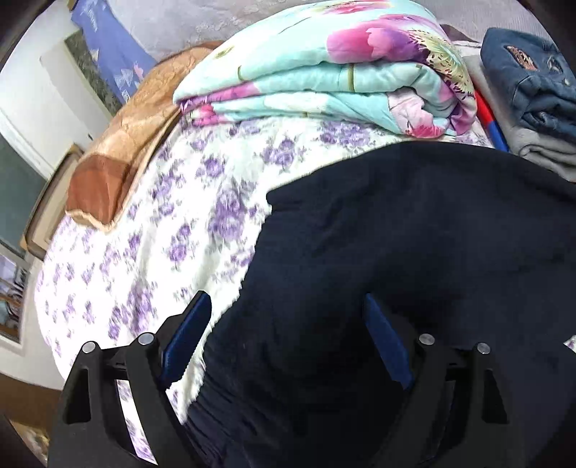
Question: Camera distance of the surface at (x=397, y=134)?
Answer: 0.199 m

Question: Tell me if the surface at (x=451, y=111) is beyond 0.3 m from the camera. Write 1 for yes and 0 for no.
Answer: 0

Question: Find the distance between the surface at (x=131, y=232) and the camera.
Answer: 0.251 m

Question: Estimate how far from the lens the surface at (x=172, y=180) is.
Answer: 0.268 m

Question: I'd like to know which is nearer the camera: the surface at (x=341, y=103) or the surface at (x=364, y=54).
Answer: the surface at (x=364, y=54)

Question: How far from the camera would you say the surface at (x=287, y=256) is?
Answer: 0.153 m

Question: Taking depth into account, what's the distance between the surface at (x=364, y=54) and the surface at (x=172, y=180)?
Answer: 0.279 m

